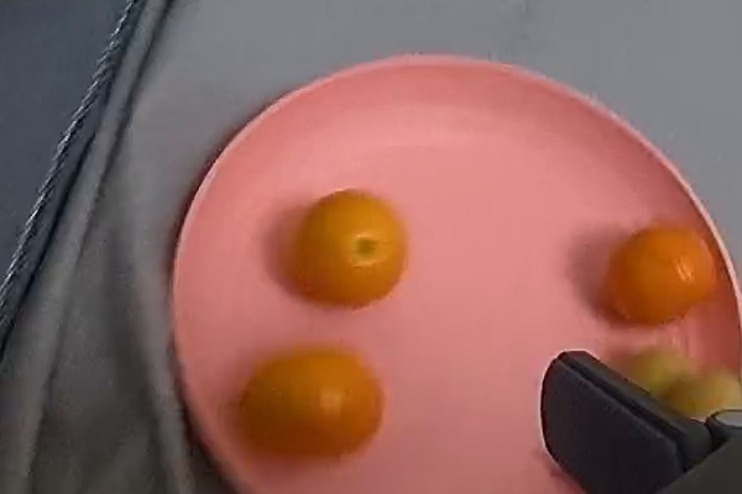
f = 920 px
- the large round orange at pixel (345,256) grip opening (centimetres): 4
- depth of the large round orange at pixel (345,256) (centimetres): 29
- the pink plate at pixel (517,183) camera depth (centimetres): 34
